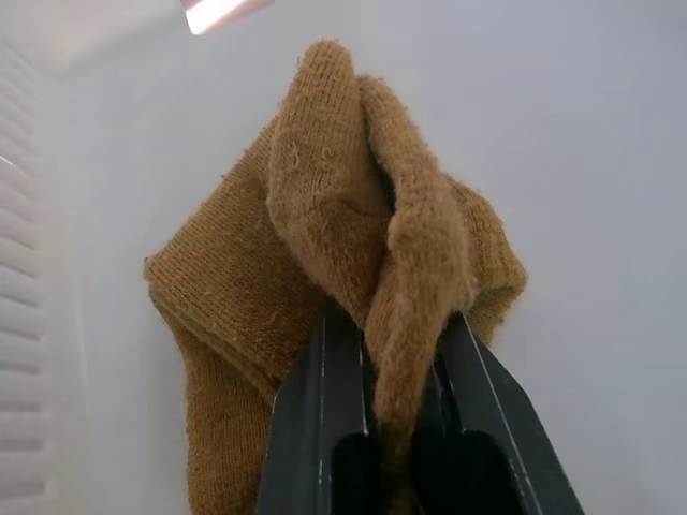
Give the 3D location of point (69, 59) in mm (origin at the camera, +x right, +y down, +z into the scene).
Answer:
(-105, -78, 165)

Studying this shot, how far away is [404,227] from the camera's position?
0.199 ft

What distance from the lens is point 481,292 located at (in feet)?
0.291

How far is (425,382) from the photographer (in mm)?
61

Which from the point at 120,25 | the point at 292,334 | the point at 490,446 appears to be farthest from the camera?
the point at 120,25

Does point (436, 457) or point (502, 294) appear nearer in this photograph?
point (436, 457)

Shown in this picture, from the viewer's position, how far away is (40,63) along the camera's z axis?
15.9 cm

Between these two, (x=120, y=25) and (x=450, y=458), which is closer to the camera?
(x=450, y=458)

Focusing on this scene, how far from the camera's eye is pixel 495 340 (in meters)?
0.099

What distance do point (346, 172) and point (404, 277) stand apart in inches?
0.86

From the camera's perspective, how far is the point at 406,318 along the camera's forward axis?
60mm

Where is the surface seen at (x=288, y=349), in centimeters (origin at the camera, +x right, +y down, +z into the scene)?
(-1.0, 1.8, 8.5)

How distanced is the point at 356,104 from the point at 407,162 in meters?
0.016

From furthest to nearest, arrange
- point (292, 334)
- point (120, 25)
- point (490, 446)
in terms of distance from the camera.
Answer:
point (120, 25) → point (292, 334) → point (490, 446)

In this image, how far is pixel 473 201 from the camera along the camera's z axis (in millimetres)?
89

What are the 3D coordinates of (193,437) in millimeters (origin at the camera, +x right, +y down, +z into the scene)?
(-31, 39, 92)

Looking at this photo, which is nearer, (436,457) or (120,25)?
(436,457)

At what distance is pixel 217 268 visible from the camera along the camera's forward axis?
0.296 ft

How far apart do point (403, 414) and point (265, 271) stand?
4.4 cm

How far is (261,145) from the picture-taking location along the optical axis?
3.71 inches

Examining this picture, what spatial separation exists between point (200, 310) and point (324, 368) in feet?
0.118
